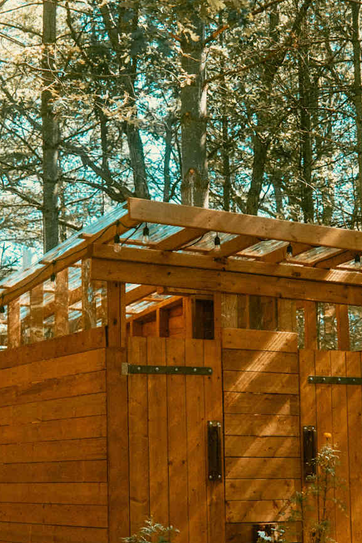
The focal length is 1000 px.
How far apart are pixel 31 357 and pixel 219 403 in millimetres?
1661

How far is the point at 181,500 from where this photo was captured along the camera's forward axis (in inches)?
254

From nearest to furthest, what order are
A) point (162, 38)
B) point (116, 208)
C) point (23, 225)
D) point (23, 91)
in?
1. point (116, 208)
2. point (162, 38)
3. point (23, 91)
4. point (23, 225)

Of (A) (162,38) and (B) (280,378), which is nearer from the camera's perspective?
(B) (280,378)

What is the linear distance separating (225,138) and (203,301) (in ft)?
20.9

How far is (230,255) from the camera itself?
22.3 feet

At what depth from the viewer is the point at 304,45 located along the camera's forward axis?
1187 cm

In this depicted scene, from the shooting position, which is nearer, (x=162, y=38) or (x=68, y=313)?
(x=68, y=313)

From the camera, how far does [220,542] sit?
658 cm

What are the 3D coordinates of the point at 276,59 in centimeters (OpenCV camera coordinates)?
(116, -255, 1207)

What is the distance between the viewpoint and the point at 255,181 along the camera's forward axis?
513 inches

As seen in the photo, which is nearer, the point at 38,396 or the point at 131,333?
the point at 38,396

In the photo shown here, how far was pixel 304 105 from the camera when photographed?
12382mm

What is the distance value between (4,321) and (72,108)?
14.0 feet

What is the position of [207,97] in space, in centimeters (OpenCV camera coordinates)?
(33, -217, 1251)

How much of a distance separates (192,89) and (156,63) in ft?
1.85

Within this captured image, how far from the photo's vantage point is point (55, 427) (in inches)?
276

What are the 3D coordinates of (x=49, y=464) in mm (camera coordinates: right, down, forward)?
(-928, 1367, 7057)

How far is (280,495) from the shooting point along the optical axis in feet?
22.7

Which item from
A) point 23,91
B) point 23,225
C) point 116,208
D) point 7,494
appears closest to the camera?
point 116,208

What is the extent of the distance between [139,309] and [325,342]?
1.82m

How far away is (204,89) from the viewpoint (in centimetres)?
1080

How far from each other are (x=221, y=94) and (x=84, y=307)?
20.2ft
